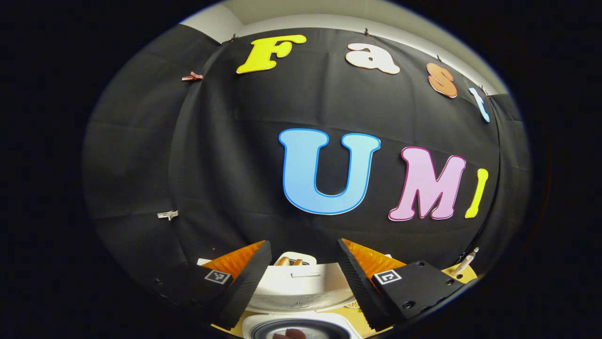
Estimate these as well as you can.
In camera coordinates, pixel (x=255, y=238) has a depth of 20 inches.
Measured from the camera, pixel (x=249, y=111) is 18 inches away.
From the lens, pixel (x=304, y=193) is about 18 inches away.
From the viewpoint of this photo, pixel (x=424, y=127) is 15 inches away.
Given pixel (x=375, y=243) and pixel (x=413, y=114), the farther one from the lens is pixel (x=375, y=243).
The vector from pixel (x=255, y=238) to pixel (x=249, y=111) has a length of 21 inches.
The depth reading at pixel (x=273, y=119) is 18 inches.
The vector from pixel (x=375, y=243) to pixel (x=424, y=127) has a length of 20 inches.
